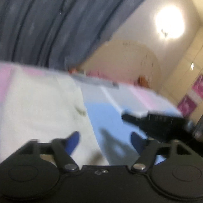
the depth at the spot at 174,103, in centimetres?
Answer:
226.0 cm.
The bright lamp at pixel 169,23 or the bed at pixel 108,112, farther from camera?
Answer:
The bright lamp is the farther one.
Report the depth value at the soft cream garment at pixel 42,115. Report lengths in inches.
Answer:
Roughly 8.6 in from the viewpoint.
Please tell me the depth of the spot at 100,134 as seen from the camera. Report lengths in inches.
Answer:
About 10.3 in from the camera.
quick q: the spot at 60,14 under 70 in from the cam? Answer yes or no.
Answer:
Yes
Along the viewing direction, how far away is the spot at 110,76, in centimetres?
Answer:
162.9 cm or so.
